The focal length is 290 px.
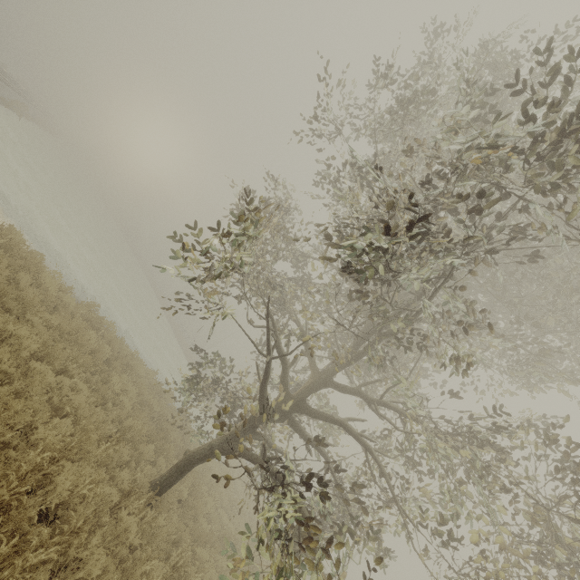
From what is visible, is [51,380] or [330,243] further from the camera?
[51,380]

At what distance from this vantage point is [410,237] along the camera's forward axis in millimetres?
3111

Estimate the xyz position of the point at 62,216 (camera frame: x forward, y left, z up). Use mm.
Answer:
(20359, 16001, 5185)

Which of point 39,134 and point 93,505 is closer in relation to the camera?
point 93,505

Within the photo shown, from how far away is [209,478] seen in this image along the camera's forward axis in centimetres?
1229

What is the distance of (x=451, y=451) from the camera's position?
17.4 feet

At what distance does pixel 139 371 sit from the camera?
11.2 metres

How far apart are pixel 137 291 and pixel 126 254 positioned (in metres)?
17.5

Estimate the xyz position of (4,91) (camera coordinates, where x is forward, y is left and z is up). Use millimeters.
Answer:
(22094, 21714, 15155)

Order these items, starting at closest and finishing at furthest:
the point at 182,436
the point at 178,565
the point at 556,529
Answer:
the point at 556,529
the point at 178,565
the point at 182,436

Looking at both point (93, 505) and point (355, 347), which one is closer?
point (93, 505)

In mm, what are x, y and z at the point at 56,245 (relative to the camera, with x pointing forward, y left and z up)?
(14031, 11291, 2170)

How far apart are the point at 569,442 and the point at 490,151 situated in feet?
14.9

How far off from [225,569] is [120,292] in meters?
19.8

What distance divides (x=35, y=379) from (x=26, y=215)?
36.2 ft

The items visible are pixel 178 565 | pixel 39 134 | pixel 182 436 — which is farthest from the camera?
pixel 39 134

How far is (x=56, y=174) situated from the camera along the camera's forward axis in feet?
98.2

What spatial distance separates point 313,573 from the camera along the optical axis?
189 inches

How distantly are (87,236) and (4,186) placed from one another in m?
14.0

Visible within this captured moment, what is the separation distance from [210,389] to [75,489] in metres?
6.70
